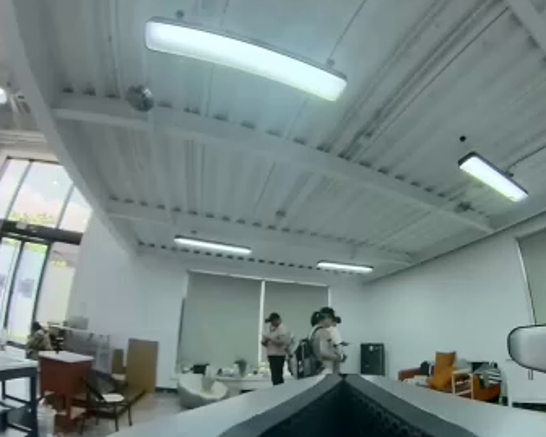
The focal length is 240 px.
Which one is more in the foreground, the spot at pixel column 174, row 142 or the spot at pixel column 189, row 366? Use a full sentence. Of the spot at pixel column 189, row 366 and the spot at pixel column 174, row 142, the one nearer the lens is the spot at pixel column 174, row 142.
How far from the camera would you say the spot at pixel column 407, row 306 is? Report lengths in m. Use a full sentence. From the lens, the spot at pixel column 407, row 306 is about 4.57 m away.
How far is the spot at pixel column 298, row 96 from me, looking through this camera? Report lengths in m. Use a full sentence. The z-distance from the camera to the spot at pixel column 298, row 96 is 1.90 m.
Given 1.1 m, is the spot at pixel column 379, row 57 nearer the camera than that? no
